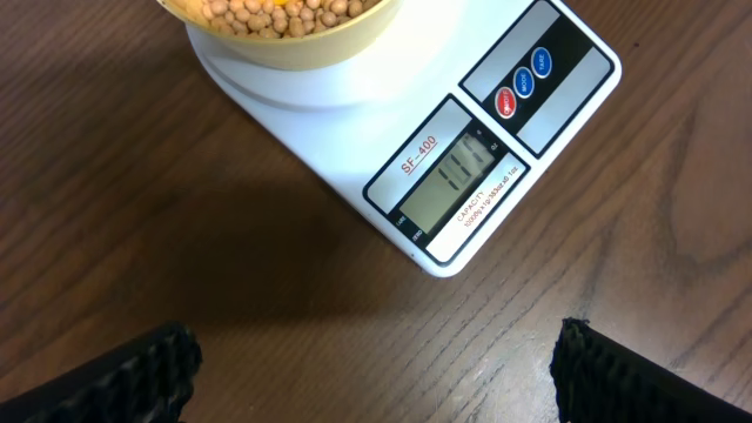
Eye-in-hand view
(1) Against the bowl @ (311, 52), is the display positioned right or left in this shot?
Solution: right
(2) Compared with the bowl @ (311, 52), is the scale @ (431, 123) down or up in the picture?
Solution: down
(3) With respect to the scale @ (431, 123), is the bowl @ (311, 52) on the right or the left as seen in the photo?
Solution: left
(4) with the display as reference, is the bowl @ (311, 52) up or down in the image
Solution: up
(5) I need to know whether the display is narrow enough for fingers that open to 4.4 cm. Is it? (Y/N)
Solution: Y
